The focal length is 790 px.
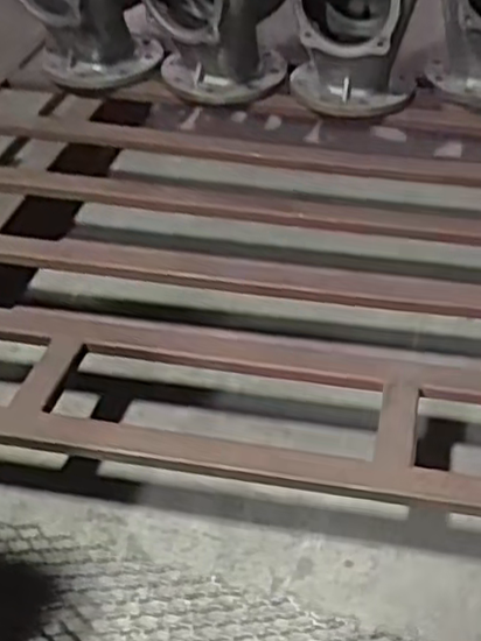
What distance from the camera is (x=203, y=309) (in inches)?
47.19

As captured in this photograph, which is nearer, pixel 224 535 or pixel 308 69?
pixel 224 535

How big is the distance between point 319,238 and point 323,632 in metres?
0.678

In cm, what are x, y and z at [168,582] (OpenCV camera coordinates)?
(-7.9, 28.5, 83.6)

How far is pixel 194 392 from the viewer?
1073mm

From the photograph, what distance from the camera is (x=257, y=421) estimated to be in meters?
1.026

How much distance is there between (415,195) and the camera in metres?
1.318

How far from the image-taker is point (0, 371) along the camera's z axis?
113.8cm

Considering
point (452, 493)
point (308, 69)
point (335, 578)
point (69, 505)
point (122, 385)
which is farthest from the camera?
point (308, 69)

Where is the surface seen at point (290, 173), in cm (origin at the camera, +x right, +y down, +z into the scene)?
(8.5, -23.2, 132.9)

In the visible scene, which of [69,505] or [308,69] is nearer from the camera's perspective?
[69,505]

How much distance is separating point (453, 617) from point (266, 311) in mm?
540

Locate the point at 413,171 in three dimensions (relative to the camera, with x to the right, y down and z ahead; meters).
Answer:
(0.274, -0.229, 1.263)

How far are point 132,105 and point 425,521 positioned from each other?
958 millimetres

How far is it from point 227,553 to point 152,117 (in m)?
0.922

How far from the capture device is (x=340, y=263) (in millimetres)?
1264

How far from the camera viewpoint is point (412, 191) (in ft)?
4.289

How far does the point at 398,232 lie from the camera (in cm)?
117.1

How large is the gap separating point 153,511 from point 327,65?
82.6 centimetres

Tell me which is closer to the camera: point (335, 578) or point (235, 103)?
point (335, 578)

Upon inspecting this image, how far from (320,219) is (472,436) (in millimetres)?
401

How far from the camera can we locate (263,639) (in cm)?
77.2

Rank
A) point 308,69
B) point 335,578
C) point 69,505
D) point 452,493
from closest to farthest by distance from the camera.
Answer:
1. point 452,493
2. point 335,578
3. point 69,505
4. point 308,69
